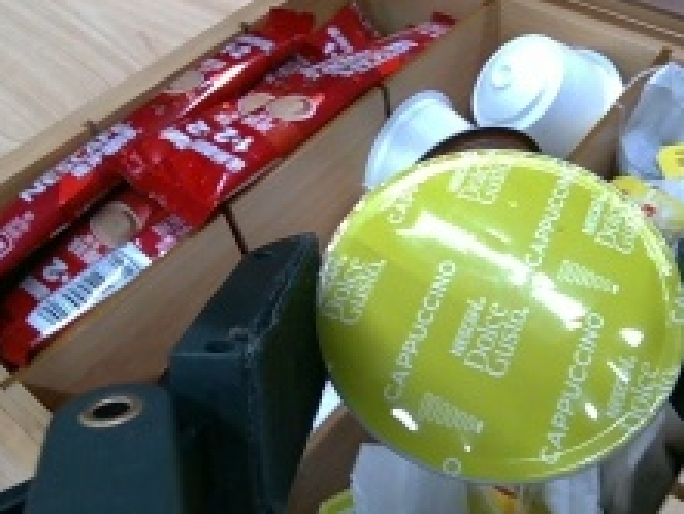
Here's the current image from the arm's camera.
Between the surface at x=215, y=209 and the green Dolce Gusto cappuccino capsule at x=499, y=314, which is further from where the shot was taken?
the surface at x=215, y=209
What is the Euclidean distance between the green Dolce Gusto cappuccino capsule at x=499, y=314 and the surface at x=314, y=10? Use cm.
around 23 cm
Let me know the depth of the surface at x=314, y=10. Use cm.
around 28 cm
Does the gap between the lens and the surface at x=400, y=416 exceed 10 cm? Yes or no?
no
How far is the surface at x=242, y=410 from me, looking through this camera? Use cm.
around 7 cm
which is deeper the surface at x=679, y=447 or the surface at x=589, y=23
the surface at x=589, y=23
i need the depth for the surface at x=524, y=236
Use cm.
around 8 cm
